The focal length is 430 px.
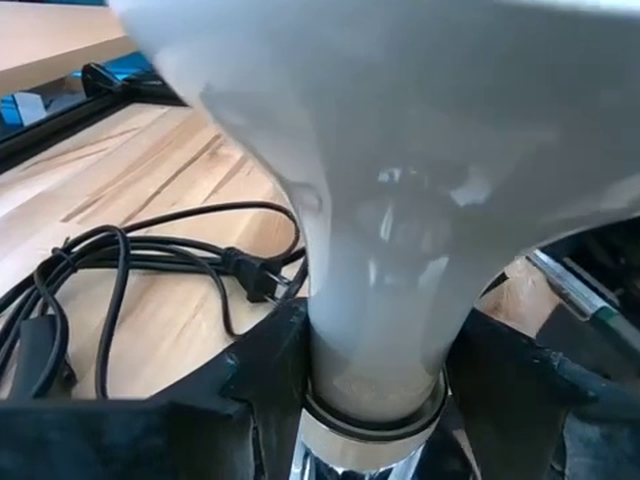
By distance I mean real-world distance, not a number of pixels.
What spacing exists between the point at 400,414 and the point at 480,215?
0.175 feet

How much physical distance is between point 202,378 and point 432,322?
0.040 m

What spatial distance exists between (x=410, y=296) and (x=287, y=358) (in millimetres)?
25

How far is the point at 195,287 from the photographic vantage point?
28.2 cm

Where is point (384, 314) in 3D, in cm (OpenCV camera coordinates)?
(1.1, 1.3, 7.4)

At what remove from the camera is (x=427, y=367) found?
0.085 m

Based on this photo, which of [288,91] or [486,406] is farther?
[486,406]

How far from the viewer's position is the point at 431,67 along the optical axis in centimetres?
4.5

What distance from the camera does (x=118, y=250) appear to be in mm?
285

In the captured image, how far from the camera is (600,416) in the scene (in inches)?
2.04

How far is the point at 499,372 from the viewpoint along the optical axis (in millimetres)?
73

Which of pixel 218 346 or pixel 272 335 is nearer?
pixel 272 335

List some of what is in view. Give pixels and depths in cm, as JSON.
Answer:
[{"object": "chrome socket", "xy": [363, 451], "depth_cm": 9.4}]

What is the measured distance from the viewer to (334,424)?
9.4 centimetres

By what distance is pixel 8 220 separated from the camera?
0.358m

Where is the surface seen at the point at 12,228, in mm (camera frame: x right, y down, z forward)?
(-247, -9, 348)

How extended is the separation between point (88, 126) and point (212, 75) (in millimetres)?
573

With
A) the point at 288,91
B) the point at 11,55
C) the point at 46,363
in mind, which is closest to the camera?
the point at 288,91
